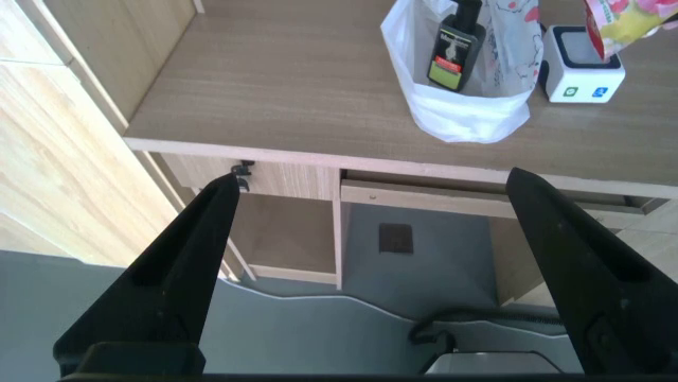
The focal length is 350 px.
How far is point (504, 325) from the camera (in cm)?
100.9
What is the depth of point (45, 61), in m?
0.393
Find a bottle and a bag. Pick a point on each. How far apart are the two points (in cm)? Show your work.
Bottle: at (460, 38), depth ≈ 46.6 cm
Bag: at (479, 115), depth ≈ 41.8 cm
Gap in the image plane ≈ 11.4 cm
Depth gap = 46.6 - 41.8 = 4.8 cm
Total distance = √(gap in the image plane² + depth gap²) = √(11.4² + 4.8²) = 12.4 cm
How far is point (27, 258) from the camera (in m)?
1.127
